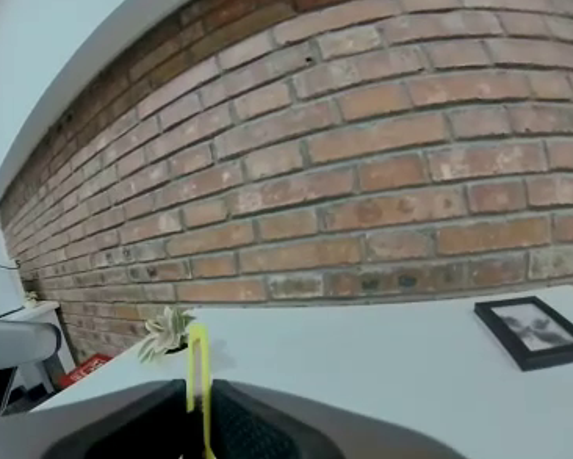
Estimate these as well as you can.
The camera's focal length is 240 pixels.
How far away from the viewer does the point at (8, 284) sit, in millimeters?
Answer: 552
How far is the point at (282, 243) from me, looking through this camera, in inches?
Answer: 17.7
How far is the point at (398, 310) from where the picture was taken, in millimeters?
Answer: 377
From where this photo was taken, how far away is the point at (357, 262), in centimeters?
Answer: 42.0
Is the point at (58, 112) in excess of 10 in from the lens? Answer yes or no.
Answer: yes
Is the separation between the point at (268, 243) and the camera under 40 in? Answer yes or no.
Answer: yes
